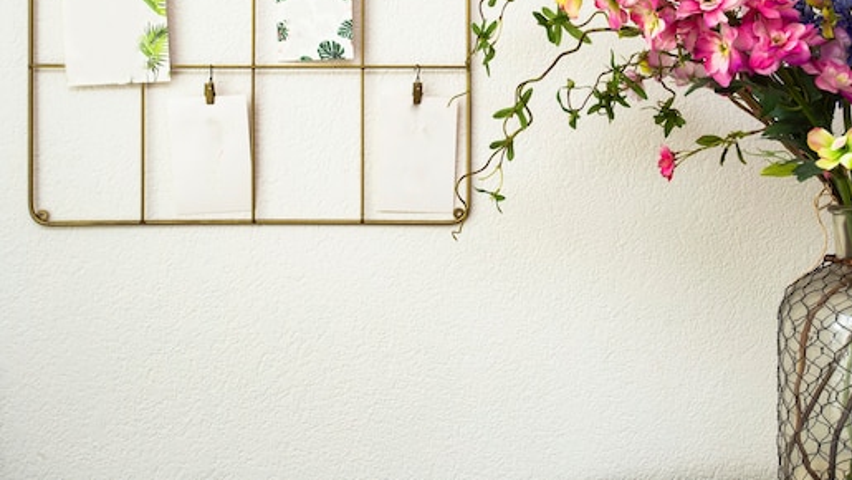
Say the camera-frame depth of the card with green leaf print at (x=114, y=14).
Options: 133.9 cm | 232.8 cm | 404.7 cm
133.9 cm
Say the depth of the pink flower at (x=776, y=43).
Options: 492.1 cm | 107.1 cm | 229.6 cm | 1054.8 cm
107.1 cm
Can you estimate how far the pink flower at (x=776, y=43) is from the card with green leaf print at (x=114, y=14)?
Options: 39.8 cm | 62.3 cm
62.3 cm
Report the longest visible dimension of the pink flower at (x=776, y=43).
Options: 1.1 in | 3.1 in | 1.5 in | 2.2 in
2.2 in
